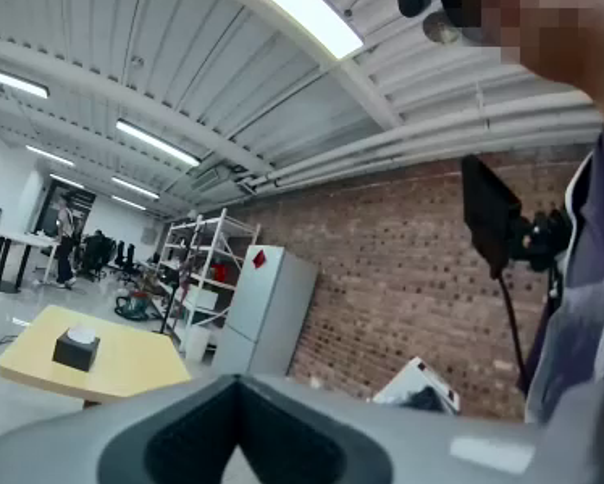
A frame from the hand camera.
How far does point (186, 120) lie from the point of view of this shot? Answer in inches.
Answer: Point (186, 120) sits about 103.9 inches away.
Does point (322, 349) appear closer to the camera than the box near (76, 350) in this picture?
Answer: no
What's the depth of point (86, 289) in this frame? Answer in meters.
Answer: Roughly 3.340 meters from the viewpoint.
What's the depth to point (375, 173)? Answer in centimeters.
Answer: Estimated at 246.8 centimeters.
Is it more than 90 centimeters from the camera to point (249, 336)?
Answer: yes
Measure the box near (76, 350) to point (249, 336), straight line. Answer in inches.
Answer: About 63.8 inches.
